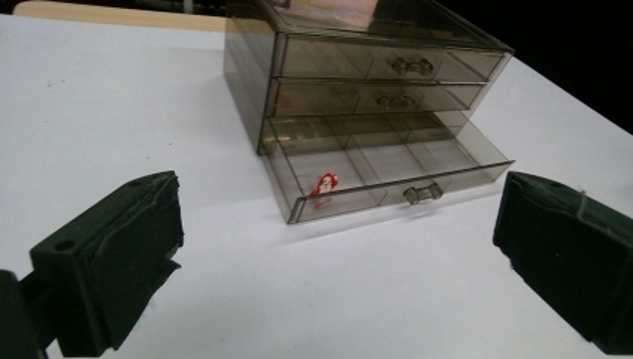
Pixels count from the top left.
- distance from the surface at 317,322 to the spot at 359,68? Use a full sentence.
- The distance of the surface at 317,322 from the spot at 359,68 is about 17.9cm.
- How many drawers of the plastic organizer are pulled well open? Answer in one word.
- One
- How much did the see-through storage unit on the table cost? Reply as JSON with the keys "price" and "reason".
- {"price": null, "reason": "The photo doesn't show what it cost, so I can't tell."}
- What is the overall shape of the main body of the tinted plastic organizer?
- A rectangular box
